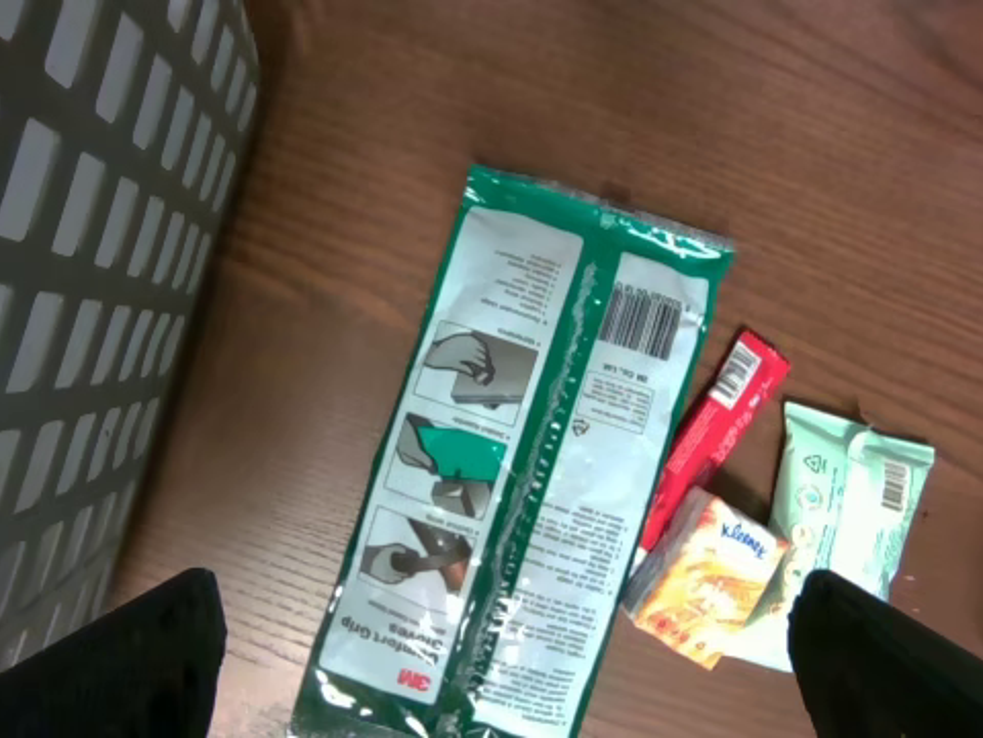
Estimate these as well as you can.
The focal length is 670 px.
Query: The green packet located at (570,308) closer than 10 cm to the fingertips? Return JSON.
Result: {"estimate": false}
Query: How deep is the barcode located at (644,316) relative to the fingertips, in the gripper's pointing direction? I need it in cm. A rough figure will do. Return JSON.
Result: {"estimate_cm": 24}
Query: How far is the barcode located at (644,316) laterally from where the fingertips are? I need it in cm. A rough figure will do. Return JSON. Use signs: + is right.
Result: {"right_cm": 7}
